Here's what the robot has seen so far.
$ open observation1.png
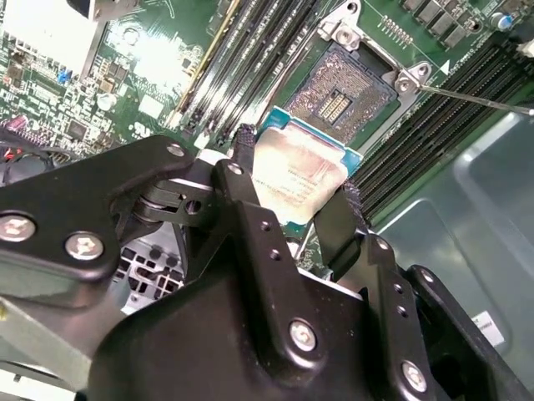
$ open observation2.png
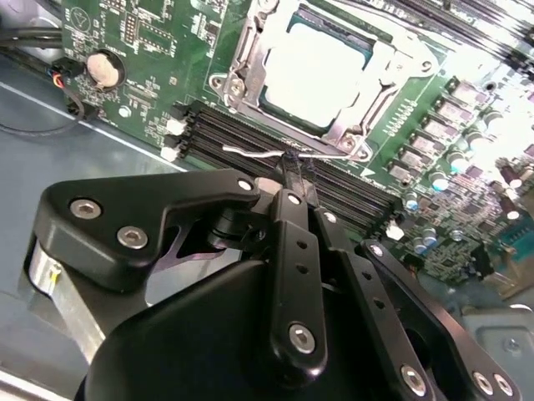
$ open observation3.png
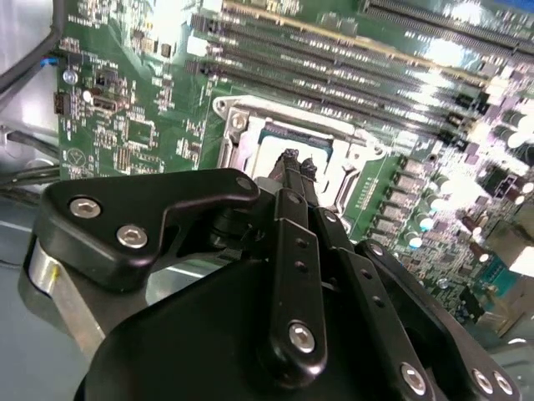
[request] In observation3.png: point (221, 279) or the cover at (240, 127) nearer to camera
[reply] Point (221, 279).
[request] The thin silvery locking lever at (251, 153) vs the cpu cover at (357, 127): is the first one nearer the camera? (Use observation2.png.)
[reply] No.
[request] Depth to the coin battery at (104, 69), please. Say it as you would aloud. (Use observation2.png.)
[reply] Eight inches.
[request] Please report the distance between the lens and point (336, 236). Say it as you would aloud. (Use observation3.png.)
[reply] Four inches.
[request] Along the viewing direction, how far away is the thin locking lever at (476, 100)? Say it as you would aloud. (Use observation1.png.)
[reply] Six inches.
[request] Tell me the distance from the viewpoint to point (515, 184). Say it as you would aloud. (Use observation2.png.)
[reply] Seven inches.
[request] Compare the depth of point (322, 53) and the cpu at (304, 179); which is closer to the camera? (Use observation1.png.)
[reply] The cpu at (304, 179).
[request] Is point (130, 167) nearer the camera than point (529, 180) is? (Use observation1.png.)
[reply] Yes.
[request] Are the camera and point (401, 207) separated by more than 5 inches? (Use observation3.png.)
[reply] Yes.
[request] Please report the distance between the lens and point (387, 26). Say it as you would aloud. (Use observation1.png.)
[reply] Seven inches.
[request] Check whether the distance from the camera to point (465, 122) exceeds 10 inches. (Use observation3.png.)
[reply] No.
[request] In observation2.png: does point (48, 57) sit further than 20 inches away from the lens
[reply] No.
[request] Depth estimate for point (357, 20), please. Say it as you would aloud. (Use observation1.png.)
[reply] Seven inches.
